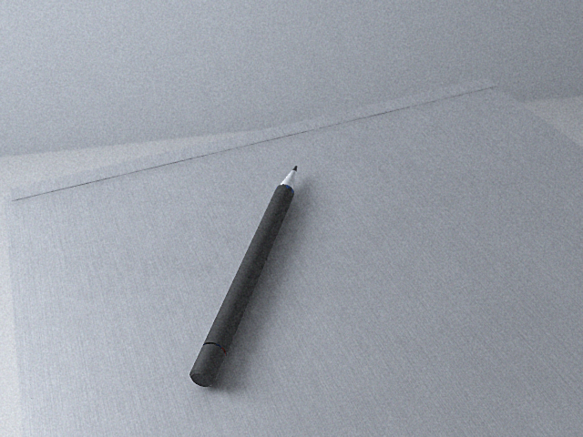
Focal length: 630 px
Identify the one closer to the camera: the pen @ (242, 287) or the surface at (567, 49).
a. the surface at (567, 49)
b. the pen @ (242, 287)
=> b
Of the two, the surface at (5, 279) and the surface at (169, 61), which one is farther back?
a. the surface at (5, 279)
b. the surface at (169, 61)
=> b
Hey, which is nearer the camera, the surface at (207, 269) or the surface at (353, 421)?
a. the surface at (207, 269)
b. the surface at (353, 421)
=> b
